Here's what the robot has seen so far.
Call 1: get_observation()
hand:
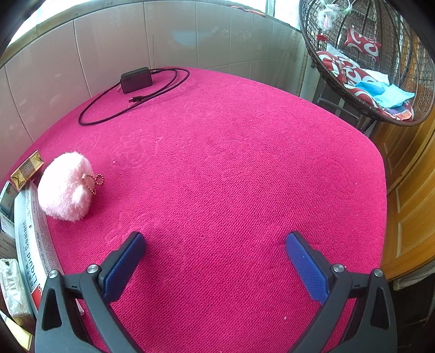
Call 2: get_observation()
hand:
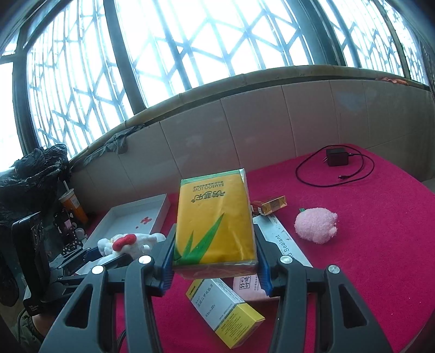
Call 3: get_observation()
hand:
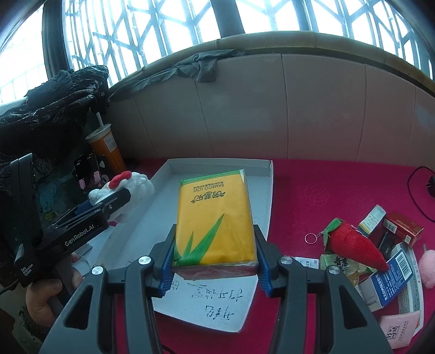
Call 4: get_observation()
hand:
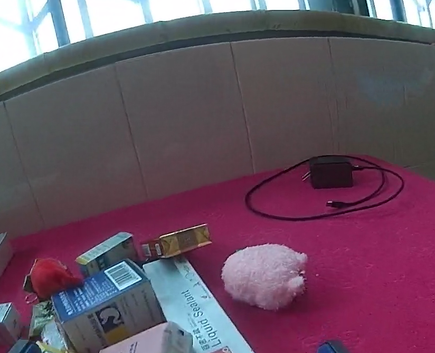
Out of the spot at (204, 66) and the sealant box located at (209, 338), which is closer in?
the sealant box located at (209, 338)
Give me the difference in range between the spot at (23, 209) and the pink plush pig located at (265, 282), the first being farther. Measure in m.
roughly 0.265 meters
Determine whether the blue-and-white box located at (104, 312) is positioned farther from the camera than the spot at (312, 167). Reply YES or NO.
NO
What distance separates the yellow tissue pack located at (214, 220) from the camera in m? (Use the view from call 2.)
roughly 0.099 meters
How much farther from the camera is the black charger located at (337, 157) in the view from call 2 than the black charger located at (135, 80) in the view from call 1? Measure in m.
0.111 meters
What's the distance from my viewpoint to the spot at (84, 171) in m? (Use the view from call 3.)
roughly 0.320 meters
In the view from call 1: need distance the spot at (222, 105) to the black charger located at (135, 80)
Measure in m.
roughly 0.205 meters
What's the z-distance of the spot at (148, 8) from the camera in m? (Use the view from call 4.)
roughly 0.692 meters
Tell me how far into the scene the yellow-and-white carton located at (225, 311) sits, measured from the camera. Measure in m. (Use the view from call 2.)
roughly 0.158 meters
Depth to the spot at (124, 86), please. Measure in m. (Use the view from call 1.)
roughly 0.263 meters
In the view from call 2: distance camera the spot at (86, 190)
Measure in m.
roughly 0.593 meters
